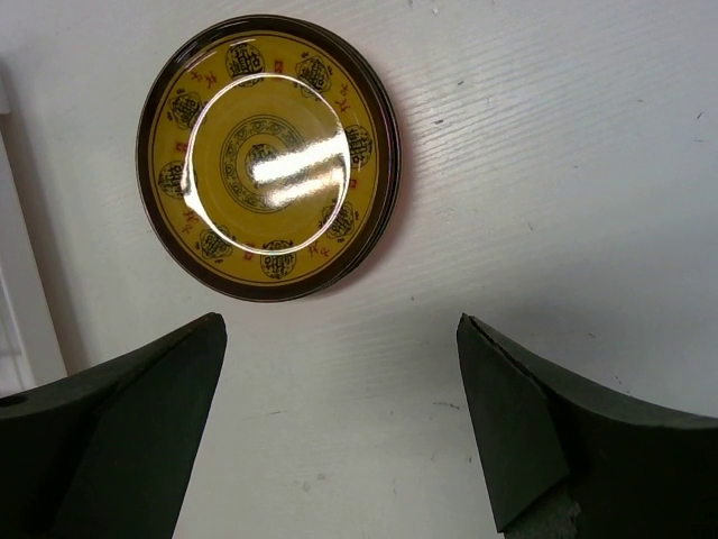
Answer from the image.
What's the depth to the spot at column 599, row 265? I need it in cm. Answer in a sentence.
Its depth is about 22.6 centimetres.

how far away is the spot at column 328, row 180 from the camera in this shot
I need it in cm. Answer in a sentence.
It's roughly 24.4 centimetres from the lens.

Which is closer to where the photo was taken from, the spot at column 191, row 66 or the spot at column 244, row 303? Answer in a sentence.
The spot at column 191, row 66 is the nearer one.

